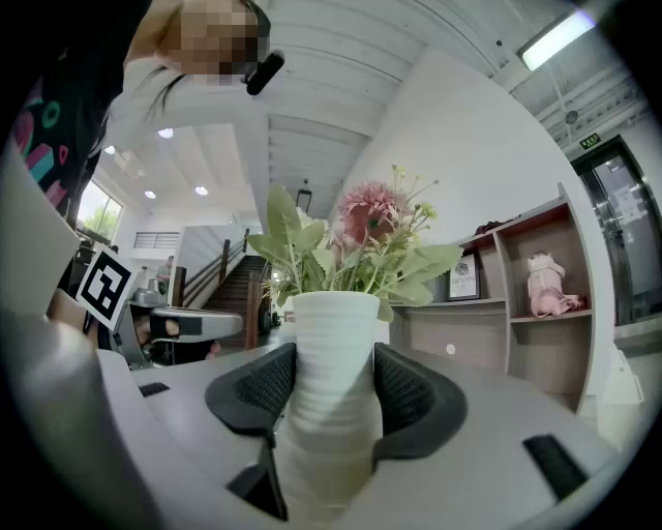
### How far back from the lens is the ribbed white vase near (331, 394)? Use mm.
70 millimeters

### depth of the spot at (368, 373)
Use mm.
80 millimeters

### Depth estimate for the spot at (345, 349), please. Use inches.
3.0 inches

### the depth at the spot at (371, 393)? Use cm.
7.7 centimeters

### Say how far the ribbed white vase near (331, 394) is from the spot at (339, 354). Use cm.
2.5 centimeters

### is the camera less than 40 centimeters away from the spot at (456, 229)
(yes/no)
yes

